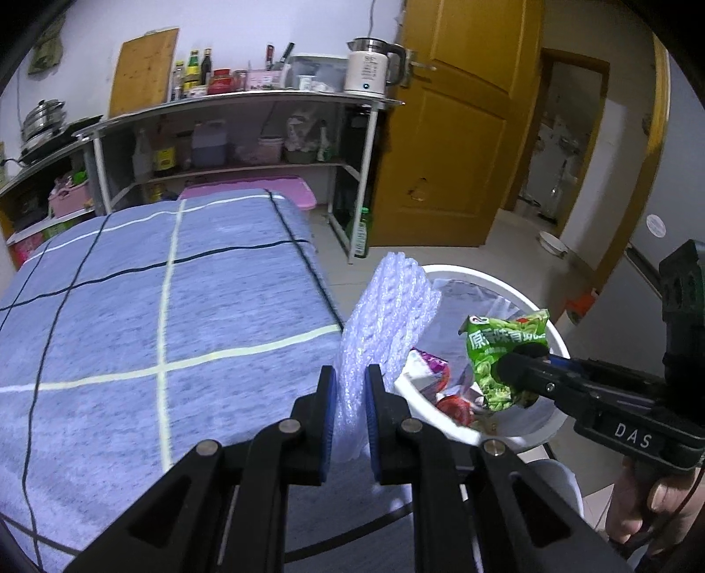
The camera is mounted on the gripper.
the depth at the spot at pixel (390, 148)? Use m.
That's 1.006m.
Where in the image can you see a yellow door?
(454, 132)
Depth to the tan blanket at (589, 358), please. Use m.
I don't see any tan blanket in this image.
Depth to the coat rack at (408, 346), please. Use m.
I'd need a view that shows the coat rack, and this one doesn't.
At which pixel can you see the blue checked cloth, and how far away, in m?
(154, 331), 0.200m
